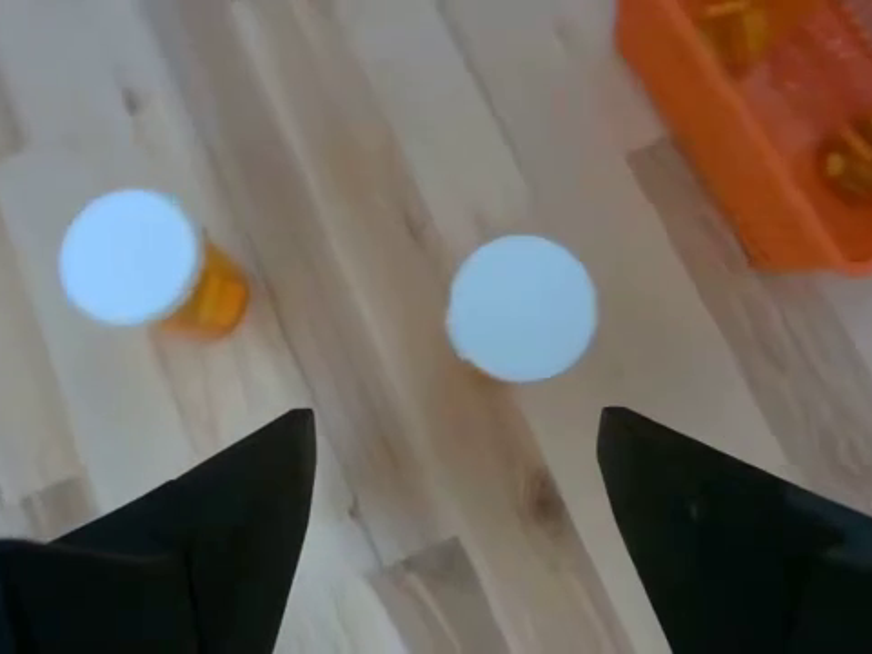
What's the distance from the claw tips to the basket @ (x=749, y=177) (inches)? Tell me briefly.
Answer:
My estimate: 6.6 inches.
